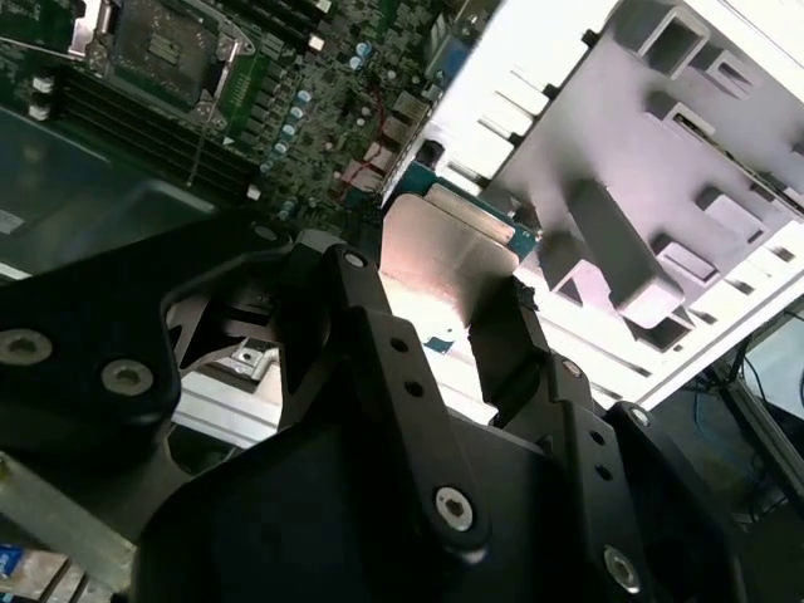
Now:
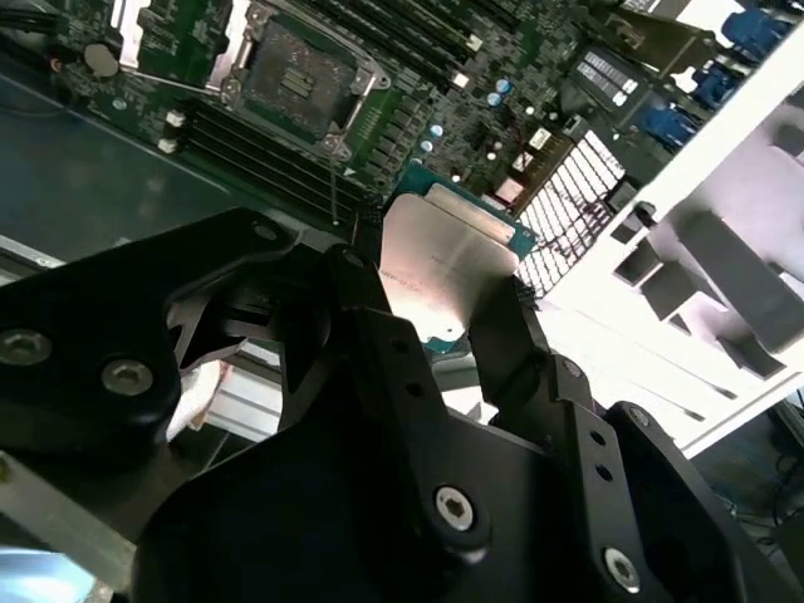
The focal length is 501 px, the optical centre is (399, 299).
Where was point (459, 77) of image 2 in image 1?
[314, 40]
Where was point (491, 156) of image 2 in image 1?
[361, 122]
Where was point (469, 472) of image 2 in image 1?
on the gripper
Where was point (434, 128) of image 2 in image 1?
[300, 94]
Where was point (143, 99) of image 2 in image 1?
[14, 66]
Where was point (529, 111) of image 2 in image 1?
[391, 75]
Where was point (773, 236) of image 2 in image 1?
[660, 206]
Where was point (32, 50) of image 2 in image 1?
out of view
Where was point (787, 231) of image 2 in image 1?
[673, 201]
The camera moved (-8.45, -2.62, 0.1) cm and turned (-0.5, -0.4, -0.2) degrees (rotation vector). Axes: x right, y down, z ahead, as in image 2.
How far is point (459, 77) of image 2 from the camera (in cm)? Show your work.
Match in image 1: (314, 40)
Lens distortion: small
With the camera's turn undone = (314, 40) rotated by (0.5, 0.4, 0.2) degrees = (318, 34)
Parallax in x = 318 - 459 = -141 px
Pixels from centre = 318 - 399 = -81 px
Depth = (focal length * move right - pixels from centre * move ahead) / parallax = (501 * (-8.45) - (-81) * 0.1) / (-141) = (-4233.45 - (-8.1)) / (-141) = -4225.35 / (-141) = 30.0 cm
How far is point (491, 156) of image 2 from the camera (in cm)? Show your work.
Match in image 1: (361, 122)
Lens distortion: small
With the camera's turn undone = (361, 122) rotated by (0.5, 0.4, 0.2) degrees = (365, 117)
Parallax in x = 365 - 491 = -126 px
Pixels from centre = 365 - 399 = -34 px
Depth = (focal length * move right - pixels from centre * move ahead) / parallax = (501 * (-8.45) - (-34) * 0.1) / (-126) = (-4233.45 - (-3.4)) / (-126) = -4230.05 / (-126) = 33.6 cm
